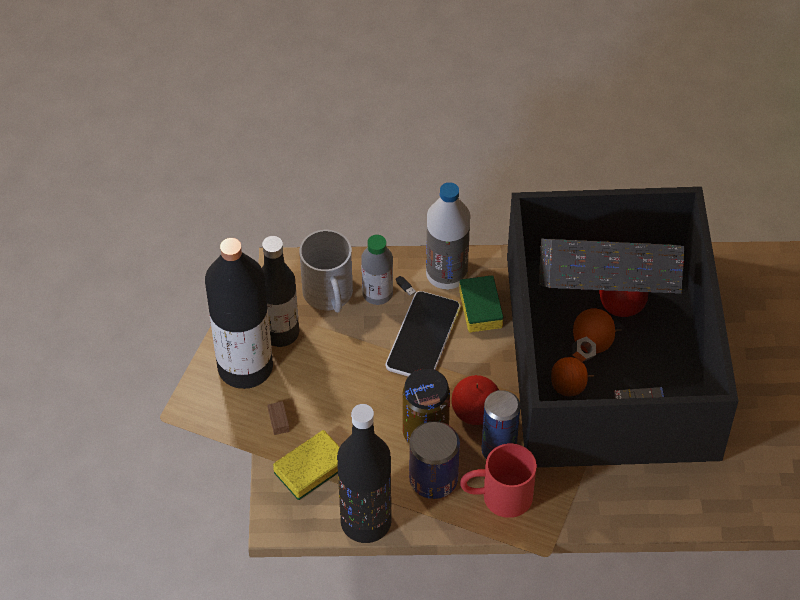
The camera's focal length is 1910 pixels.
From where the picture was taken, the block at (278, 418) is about 9.6 feet away.
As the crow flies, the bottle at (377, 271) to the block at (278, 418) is 0.9 feet.
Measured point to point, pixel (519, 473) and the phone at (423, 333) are 1.0 feet apart.
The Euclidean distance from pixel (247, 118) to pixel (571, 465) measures 5.3 feet.
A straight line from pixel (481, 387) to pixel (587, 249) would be 0.9 feet long.
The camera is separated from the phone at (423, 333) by 9.9 feet.
